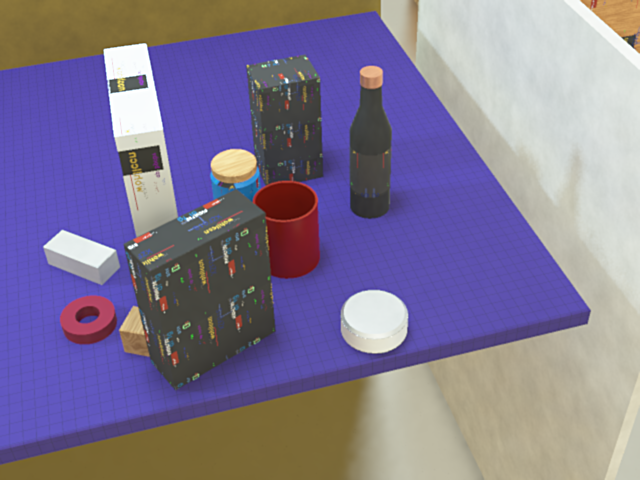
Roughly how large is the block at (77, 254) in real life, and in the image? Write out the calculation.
True size ≈ 10.5 cm
Edges: (47, 243), (116, 270)
Size in the image = √((116 − 47)² + (270 − 243)²) = 74 px
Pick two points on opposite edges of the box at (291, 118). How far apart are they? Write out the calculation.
True size ≈ 10.3 cm
Edges: (252, 123), (320, 116)
Size in the image = √((320 − 252)² + (123 − 116)²) = 68 px
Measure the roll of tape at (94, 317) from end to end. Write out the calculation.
True size ≈ 7.0 cm
Edges: (61, 326), (115, 313)
Size in the image = √((115 − 61)² + (326 − 313)²) = 56 px
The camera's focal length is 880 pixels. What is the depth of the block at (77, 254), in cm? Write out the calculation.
Distance = focal length × true size / size in the image = 880 × 10.5 / 74 = 124.9 cm
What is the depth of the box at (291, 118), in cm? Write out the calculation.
Distance = focal length × true size / size in the image = 880 × 10.3 / 68 = 133.3 cm
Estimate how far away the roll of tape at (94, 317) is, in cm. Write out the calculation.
Distance = focal length × true size / size in the image = 880 × 7.0 / 56 = 110.0 cm
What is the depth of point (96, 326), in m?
1.133
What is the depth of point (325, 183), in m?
1.376
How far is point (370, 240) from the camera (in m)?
1.272
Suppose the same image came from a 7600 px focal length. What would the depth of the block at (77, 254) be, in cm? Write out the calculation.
Distance = focal length × true size / size in the image = 7600 × 10.5 / 74 = 1078.4 cm
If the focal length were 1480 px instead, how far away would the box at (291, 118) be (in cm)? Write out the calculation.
Distance = focal length × true size / size in the image = 1480 × 10.3 / 68 = 224.2 cm
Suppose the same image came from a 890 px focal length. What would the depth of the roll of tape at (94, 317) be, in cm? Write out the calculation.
Distance = focal length × true size / size in the image = 890 × 7.0 / 56 = 111.2 cm
